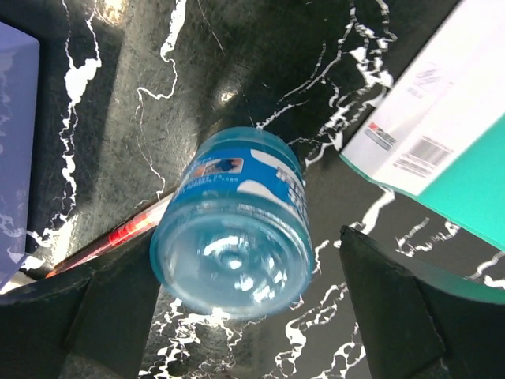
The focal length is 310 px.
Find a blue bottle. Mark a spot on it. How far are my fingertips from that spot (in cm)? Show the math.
Where the fingertips would meet: pixel (251, 233), depth ≈ 14.9 cm
Blue bottle: pixel (232, 248), depth ≈ 11.0 cm
Ahead = object depth − fingertip depth = 11.0 − 14.9 = -3.9 cm
Right of the fingertips ≈ -0.6 cm
Down from the fingertips ≈ 0.0 cm
Distance = √(ahead² + right² + down²) = √((-3.9)² + (-0.6)² + 0.0²) = 3.9 cm
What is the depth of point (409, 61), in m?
0.141
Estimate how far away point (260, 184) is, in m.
0.115
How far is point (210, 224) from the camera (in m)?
0.106
